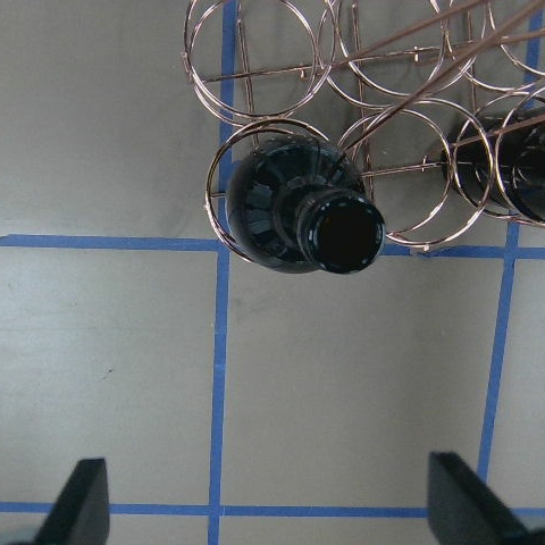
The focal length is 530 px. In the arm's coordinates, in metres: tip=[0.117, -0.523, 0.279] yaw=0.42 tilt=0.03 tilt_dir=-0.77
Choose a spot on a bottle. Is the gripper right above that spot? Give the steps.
Bottle: pixel (299, 212)
Spot straight below the gripper: (237, 303)
Gap right in the image ≈ 0.018 m
Gap up in the image ≈ 0.076 m
Image right, in the arm's axes = (cos(yaw), sin(yaw)) = (cos(0.42), sin(0.42)) = (0.913, 0.408)
Image up, in the arm's axes = (-sin(yaw), cos(yaw)) = (-0.408, 0.913)
Move = gap right * image right + gap up * image up = 0.018 * (0.913, 0.408) + 0.076 * (-0.408, 0.913) = (-0.015, 0.077) m
New position = tip + move = (0.117, -0.523) + (-0.015, 0.077) = (0.102, -0.446) m
Distance to move = sqrt((-0.015)^2 + 0.077^2) = 0.078 m
Lined up (within 0.02 m)? 0.078 >= 0.02, so no
